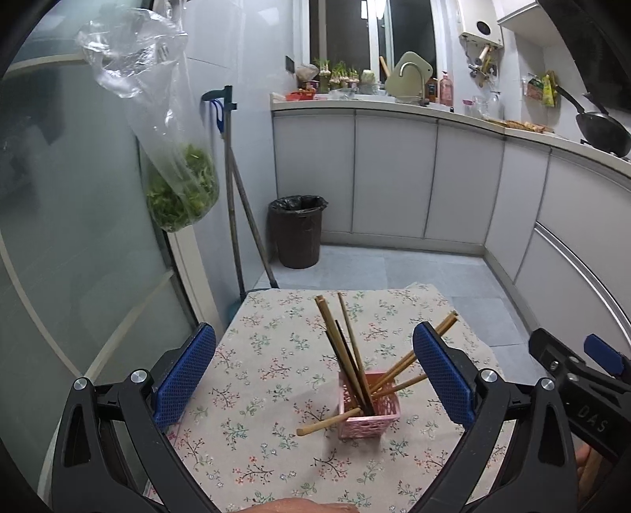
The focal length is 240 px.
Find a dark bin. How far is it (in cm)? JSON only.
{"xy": [297, 231], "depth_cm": 107.1}
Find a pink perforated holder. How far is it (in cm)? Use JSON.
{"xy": [368, 407], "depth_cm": 29.1}
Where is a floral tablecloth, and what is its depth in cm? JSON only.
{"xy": [256, 355], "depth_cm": 43.9}
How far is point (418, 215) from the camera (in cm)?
118.6
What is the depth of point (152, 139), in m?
0.176
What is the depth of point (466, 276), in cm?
108.9
